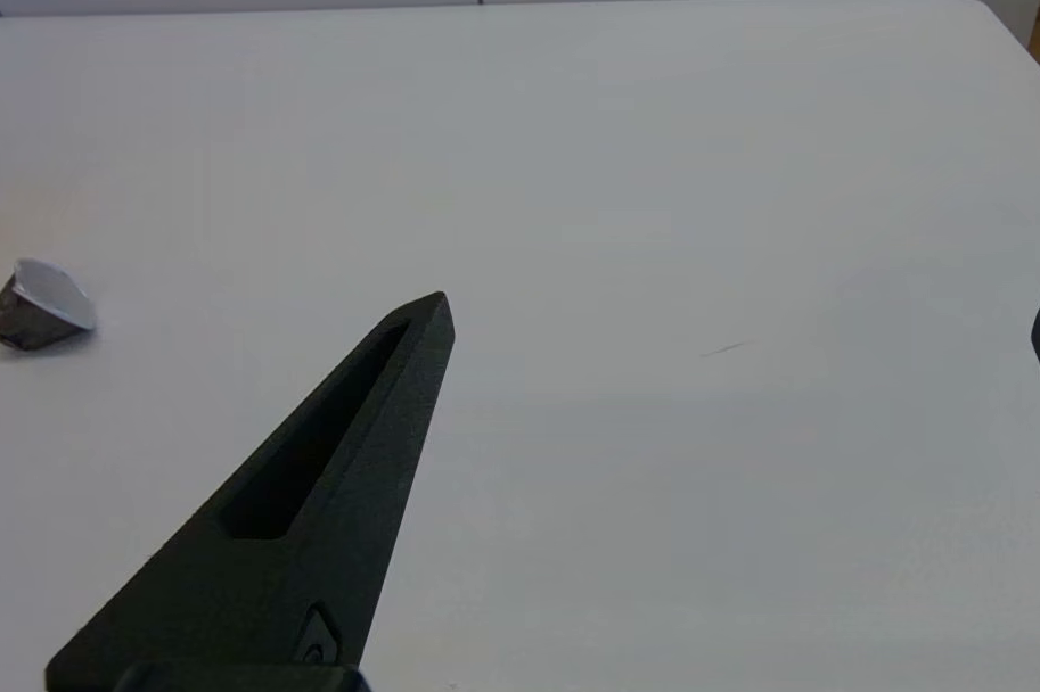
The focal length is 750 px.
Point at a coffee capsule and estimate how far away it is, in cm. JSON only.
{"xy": [37, 305], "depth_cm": 33.9}
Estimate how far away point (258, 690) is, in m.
0.065
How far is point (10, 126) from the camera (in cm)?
51.5
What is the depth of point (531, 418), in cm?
32.0
